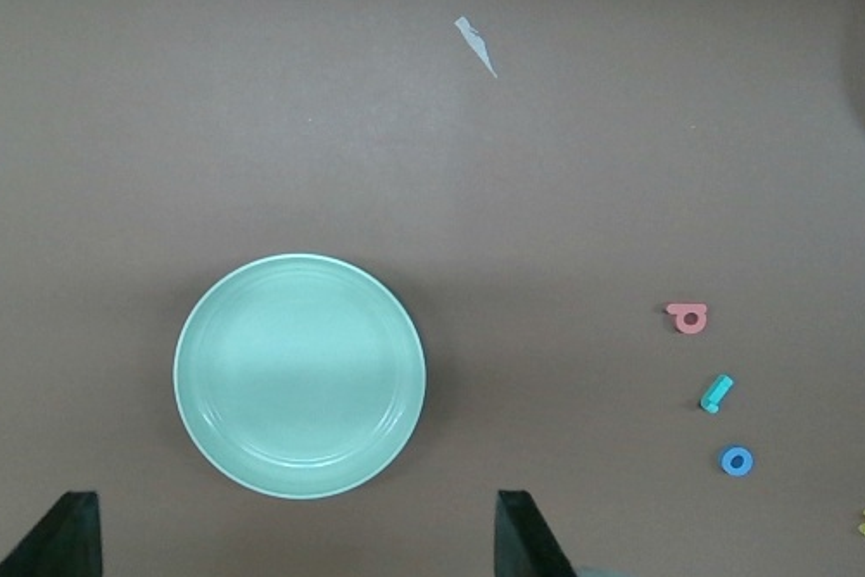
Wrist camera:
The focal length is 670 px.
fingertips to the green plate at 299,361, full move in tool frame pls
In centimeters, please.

2.5 cm to the left, 6.0 cm down, 38.0 cm forward.

